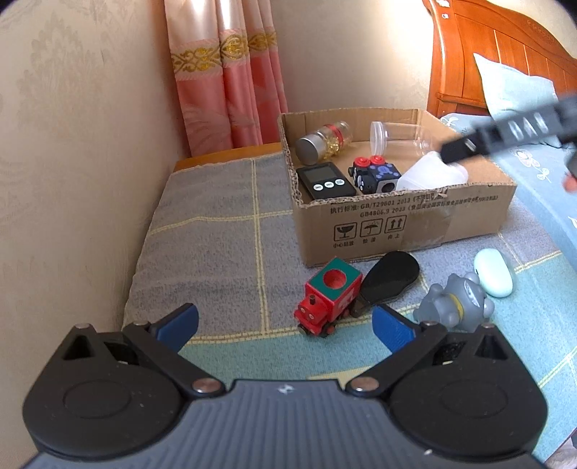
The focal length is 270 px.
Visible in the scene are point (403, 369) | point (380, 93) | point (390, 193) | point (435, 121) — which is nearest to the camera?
point (403, 369)

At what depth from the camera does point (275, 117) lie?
70.2 cm

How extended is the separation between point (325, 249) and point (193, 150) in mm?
445

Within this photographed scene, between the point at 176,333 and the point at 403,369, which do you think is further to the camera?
the point at 176,333

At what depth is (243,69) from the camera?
44.3 centimetres

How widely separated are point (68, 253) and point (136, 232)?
130mm

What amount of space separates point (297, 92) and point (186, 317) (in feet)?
3.55

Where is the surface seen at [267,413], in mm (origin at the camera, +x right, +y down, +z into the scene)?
(-4, 37, 50)

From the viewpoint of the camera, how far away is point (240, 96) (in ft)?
1.57

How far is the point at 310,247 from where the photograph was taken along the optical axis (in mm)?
236

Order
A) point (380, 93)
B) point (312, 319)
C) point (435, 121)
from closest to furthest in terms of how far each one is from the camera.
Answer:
point (312, 319)
point (435, 121)
point (380, 93)

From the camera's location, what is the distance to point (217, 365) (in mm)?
197

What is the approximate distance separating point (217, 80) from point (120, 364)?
1.705 ft

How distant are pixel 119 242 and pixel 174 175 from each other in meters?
0.18

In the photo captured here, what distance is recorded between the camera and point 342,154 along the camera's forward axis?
388 mm

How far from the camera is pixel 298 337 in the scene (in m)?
0.21

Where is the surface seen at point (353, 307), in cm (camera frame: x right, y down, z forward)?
(5.6, 5.3, 21.2)

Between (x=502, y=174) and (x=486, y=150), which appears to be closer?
(x=486, y=150)

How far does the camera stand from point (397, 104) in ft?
3.43

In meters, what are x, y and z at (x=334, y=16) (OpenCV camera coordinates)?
(0.191, -0.885, 0.759)

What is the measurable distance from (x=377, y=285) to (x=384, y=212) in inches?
2.49

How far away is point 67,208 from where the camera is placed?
0.18 meters

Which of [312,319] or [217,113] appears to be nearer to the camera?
[312,319]
